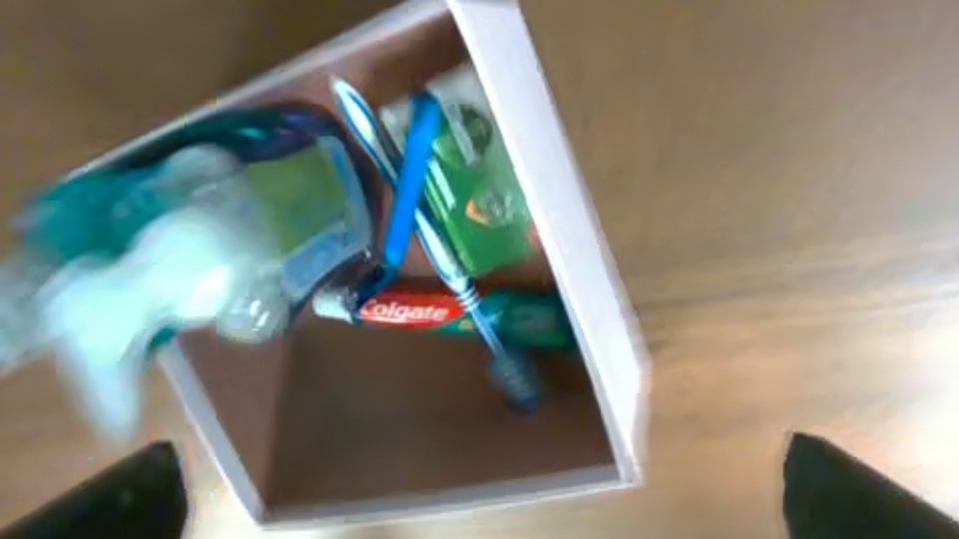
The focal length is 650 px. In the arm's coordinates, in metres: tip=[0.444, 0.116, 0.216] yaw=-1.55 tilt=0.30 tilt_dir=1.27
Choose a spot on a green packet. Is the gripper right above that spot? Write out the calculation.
Green packet: at (483, 199)
Spot straight below the gripper: (608, 160)
Gap right in the image ≈ -0.051 m
Gap up in the image ≈ -0.015 m
Image right, in the arm's axes = (cos(yaw), sin(yaw)) = (cos(-1.55), sin(-1.55)) = (0.021, -1.000)
Image up, in the arm's axes = (-sin(yaw), cos(yaw)) = (1.000, 0.021)
Move = gap right * image right + gap up * image up = -0.051 * (0.021, -1.000) + (-0.015) * (1.000, 0.021) = (-0.016, 0.051) m
Target = tip + move = (0.444, 0.116) + (-0.016, 0.051) = (0.428, 0.167) m
Length of the move = sqrt((-0.016)^2 + 0.051^2) = 0.053 m
Lined up (within 0.02 m)? 0.053 >= 0.02, so no
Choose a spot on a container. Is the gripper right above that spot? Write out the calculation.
Container: at (557, 199)
Spot straight below the gripper: (608, 160)
Gap right in the image ≈ -0.013 m
Gap up in the image ≈ -0.003 m
Image right, in the arm's axes = (cos(yaw), sin(yaw)) = (cos(-1.55), sin(-1.55)) = (0.021, -1.000)
Image up, in the arm's axes = (-sin(yaw), cos(yaw)) = (1.000, 0.021)
Move = gap right * image right + gap up * image up = -0.013 * (0.021, -1.000) + (-0.003) * (1.000, 0.021) = (-0.003, 0.013) m
Target = tip + move = (0.444, 0.116) + (-0.003, 0.013) = (0.441, 0.129) m
Length of the move = sqrt((-0.003)^2 + 0.013^2) = 0.013 m
Lined up (within 0.02 m)? 0.013 < 0.02, so yes
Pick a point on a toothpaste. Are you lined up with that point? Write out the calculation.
Toothpaste: at (413, 305)
Spot straight below the gripper: (608, 160)
Gap right in the image ≈ -0.091 m
Gap up in the image ≈ -0.076 m
Image right, in the arm's axes = (cos(yaw), sin(yaw)) = (cos(-1.55), sin(-1.55)) = (0.021, -1.000)
Image up, in the arm's axes = (-sin(yaw), cos(yaw)) = (1.000, 0.021)
Move = gap right * image right + gap up * image up = -0.091 * (0.021, -1.000) + (-0.076) * (1.000, 0.021) = (-0.078, 0.089) m
Target = tip + move = (0.444, 0.116) + (-0.078, 0.089) = (0.366, 0.205) m
Length of the move = sqrt((-0.078)^2 + 0.089^2) = 0.118 m
Lined up (within 0.02 m)? 0.118 >= 0.02, so no
